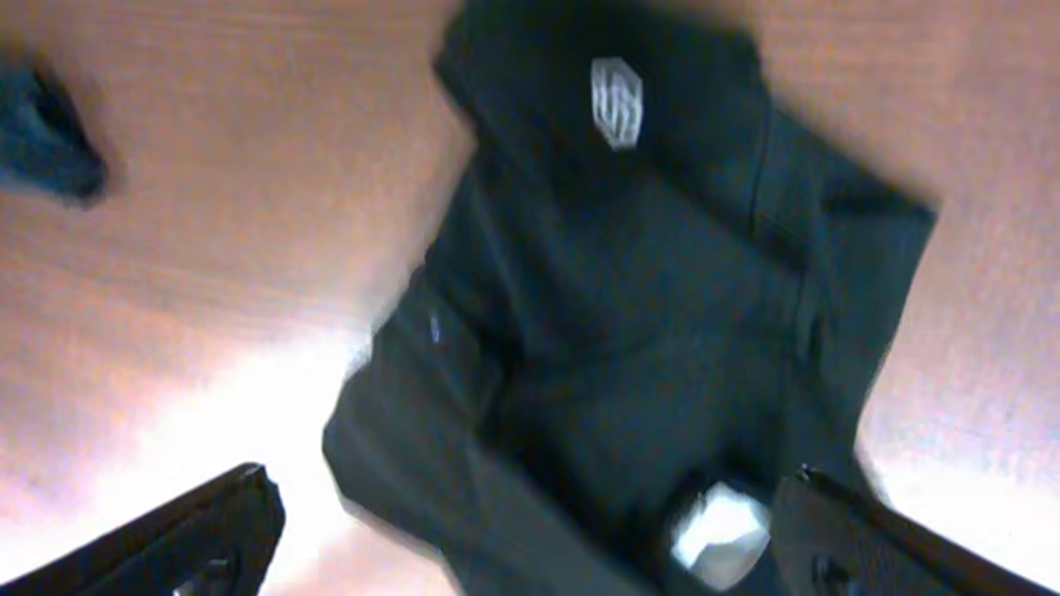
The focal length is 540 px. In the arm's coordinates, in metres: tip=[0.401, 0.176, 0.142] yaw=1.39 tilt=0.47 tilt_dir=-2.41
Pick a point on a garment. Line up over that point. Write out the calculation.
Garment: pixel (631, 341)
Going straight down, the gripper lands at: (643, 349)
Gap right in the image ≈ -0.003 m
Gap up in the image ≈ 0.002 m
Image right, in the arm's axes = (cos(yaw), sin(yaw)) = (cos(1.39), sin(1.39)) = (0.180, 0.984)
Image up, in the arm's axes = (-sin(yaw), cos(yaw)) = (-0.984, 0.180)
Move = gap right · image right + gap up · image up = -0.003 · (0.180, 0.984) + 0.002 · (-0.984, 0.180) = (-0.003, -0.003) m
New position = tip + move = (0.401, 0.176) + (-0.003, -0.003) = (0.398, 0.173) m
Distance to move = √((-0.003)² + (-0.003)²) = 0.004 m
Lined up before moving (within 0.02 m)? 0.004 < 0.02, so yes
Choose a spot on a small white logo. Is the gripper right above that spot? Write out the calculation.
Small white logo: pixel (616, 81)
Going straight down, the gripper lands at: (643, 349)
Gap right in the image ≈ -0.015 m
Gap up in the image ≈ 0.099 m
Image right, in the arm's axes = (cos(yaw), sin(yaw)) = (cos(1.39), sin(1.39)) = (0.180, 0.984)
Image up, in the arm's axes = (-sin(yaw), cos(yaw)) = (-0.984, 0.180)
Move = gap right · image right + gap up · image up = -0.015 · (0.180, 0.984) + 0.099 · (-0.984, 0.180) = (-0.100, 0.003) m
New position = tip + move = (0.401, 0.176) + (-0.100, 0.003) = (0.301, 0.179) m
Distance to move = √((-0.100)² + 0.003²) = 0.100 m
Lined up (within 0.02 m)? 0.100 ≥ 0.02, so no
